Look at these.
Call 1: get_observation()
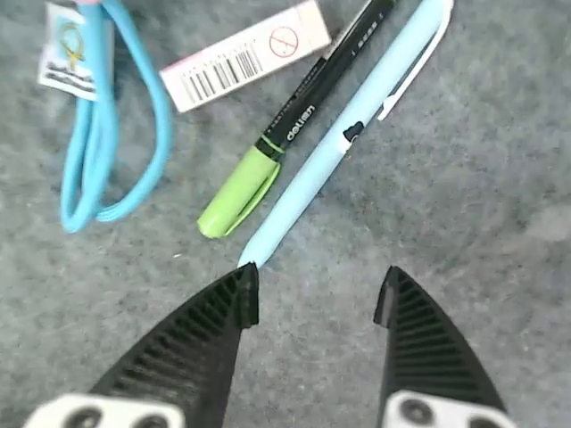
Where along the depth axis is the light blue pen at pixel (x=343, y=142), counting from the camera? 15.5 cm
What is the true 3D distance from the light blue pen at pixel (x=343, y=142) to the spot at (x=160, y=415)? 11.4 cm
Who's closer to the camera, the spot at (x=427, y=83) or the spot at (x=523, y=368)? the spot at (x=427, y=83)
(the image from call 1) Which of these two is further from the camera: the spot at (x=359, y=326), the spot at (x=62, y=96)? the spot at (x=359, y=326)
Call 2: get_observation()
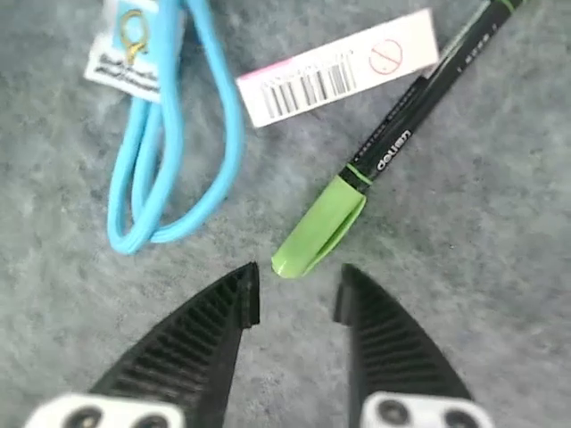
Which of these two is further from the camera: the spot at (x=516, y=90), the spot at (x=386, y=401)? the spot at (x=516, y=90)
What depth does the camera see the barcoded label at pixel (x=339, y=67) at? 12.2 cm
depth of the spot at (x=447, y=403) 7.7 cm
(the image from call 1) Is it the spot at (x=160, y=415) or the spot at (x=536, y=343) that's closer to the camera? the spot at (x=160, y=415)
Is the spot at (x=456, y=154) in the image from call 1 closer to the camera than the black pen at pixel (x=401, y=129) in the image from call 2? no
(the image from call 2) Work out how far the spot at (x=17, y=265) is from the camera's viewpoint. 15.3 cm
